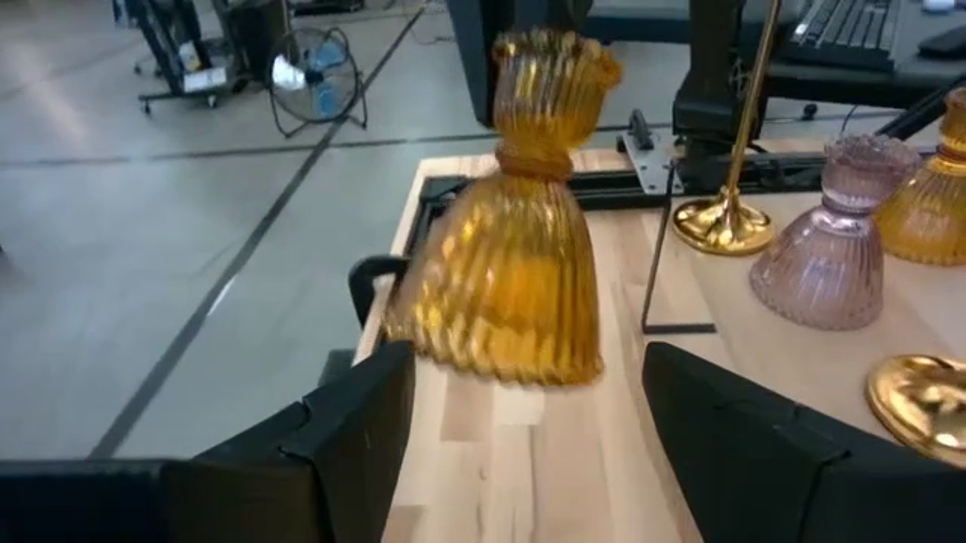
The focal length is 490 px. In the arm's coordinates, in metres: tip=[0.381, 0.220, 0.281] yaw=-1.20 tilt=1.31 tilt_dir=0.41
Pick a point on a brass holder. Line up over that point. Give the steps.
Brass holder: pixel (916, 382)
Going straight down, the gripper lands: below the image
Gap right in the image: about 0.177 m
Gap up in the image: about 0.081 m
Image right, in the arm's axes = (cos(yaw), sin(yaw)) = (cos(-1.20), sin(-1.20)) = (0.362, -0.932)
Image up, in the arm's axes = (-sin(yaw), cos(yaw)) = (0.932, 0.362)
Move = gap right * image right + gap up * image up = 0.177 * (0.362, -0.932) + 0.081 * (0.932, 0.362) = (0.140, -0.136) m
Target = tip + move = (0.381, 0.220) + (0.140, -0.136) = (0.521, 0.084) m
Length of the move = sqrt(0.140^2 + (-0.136)^2) = 0.195 m
Lined up already (within 0.02 m)? 0.195 >= 0.02, so no
